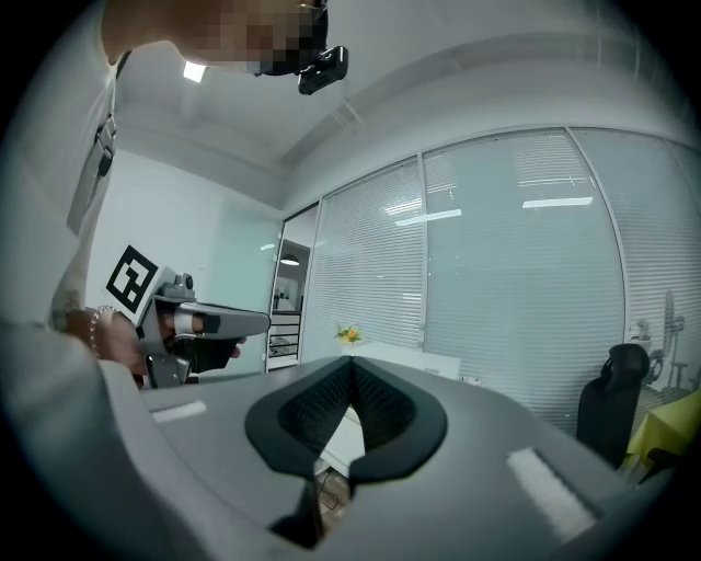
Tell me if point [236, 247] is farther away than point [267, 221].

nope

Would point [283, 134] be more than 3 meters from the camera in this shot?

nope

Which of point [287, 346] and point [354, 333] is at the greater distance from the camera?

Point [287, 346] lies farther out.

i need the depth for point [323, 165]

About 1.81 meters.

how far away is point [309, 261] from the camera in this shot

That's 1.63 meters.

